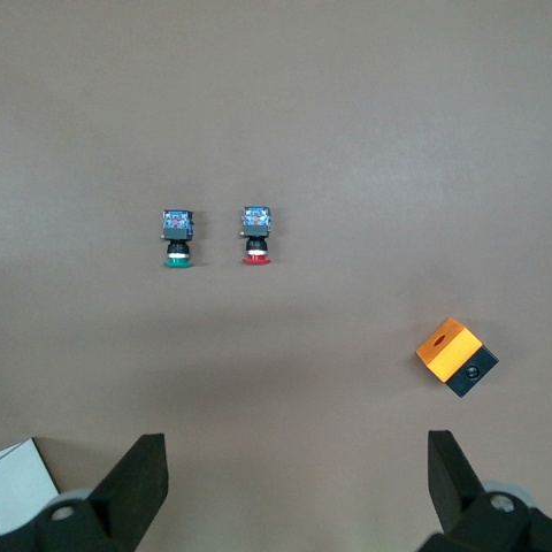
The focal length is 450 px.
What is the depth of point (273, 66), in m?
0.613
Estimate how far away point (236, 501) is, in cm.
68.8
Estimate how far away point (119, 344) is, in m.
0.659
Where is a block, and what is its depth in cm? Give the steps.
Pixel: (453, 353)
Opposite edges: (433, 333), (479, 380)
Size in the image = sqrt((479 - 433)^2 + (380 - 333)^2) = 66 px
Real size: about 9.0 cm
Distance = focal length * real size / size in the image = 450 * 9.0 / 66 = 61.4 cm
